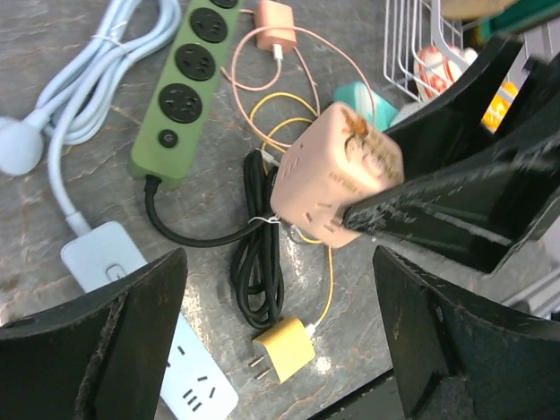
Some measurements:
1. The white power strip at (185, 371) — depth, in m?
Around 0.26 m.
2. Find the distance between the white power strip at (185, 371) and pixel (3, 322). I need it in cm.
Around 12 cm.
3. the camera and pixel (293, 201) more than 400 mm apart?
No.
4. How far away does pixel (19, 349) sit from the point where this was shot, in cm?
Around 6 cm.
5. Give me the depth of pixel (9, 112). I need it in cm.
Around 26 cm.
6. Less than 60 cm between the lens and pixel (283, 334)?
Yes.
